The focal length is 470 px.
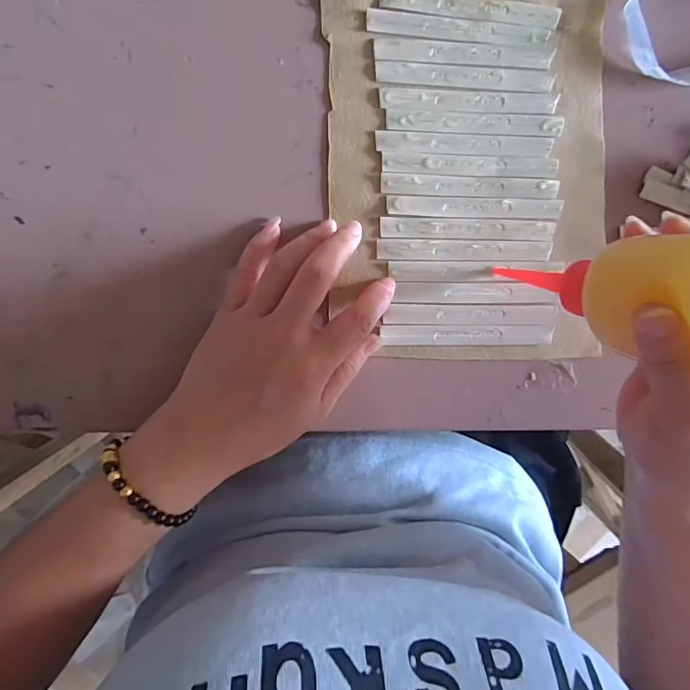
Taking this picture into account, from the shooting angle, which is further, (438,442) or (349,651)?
(438,442)

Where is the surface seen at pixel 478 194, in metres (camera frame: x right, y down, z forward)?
(0.086, -0.098, 0.286)

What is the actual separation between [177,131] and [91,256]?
0.296 ft

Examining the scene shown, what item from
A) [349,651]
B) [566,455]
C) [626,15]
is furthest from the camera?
[566,455]

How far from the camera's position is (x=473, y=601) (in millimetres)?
245

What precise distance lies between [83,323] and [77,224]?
5.8cm

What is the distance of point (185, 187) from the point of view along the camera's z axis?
0.28 meters

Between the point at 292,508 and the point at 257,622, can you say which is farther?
the point at 292,508

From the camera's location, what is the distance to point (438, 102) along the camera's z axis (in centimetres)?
27.4

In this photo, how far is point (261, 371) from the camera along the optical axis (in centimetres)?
25.4

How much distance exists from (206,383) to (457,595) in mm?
169

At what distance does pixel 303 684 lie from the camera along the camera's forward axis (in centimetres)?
20.3

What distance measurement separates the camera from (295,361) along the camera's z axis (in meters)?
0.25

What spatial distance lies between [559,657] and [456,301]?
0.18m

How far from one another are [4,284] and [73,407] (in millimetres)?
81

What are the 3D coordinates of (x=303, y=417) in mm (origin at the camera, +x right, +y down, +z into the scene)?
(-22, 38, 269)

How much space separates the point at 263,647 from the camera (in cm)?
21.3

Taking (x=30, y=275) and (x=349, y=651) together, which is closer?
(x=349, y=651)

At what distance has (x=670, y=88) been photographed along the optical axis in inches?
10.98

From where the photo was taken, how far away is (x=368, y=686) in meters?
0.21

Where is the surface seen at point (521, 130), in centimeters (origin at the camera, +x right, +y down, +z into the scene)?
(11.5, -13.9, 28.1)

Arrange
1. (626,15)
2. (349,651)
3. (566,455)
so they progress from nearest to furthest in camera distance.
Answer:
(349,651), (626,15), (566,455)

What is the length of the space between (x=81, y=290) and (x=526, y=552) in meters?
0.33
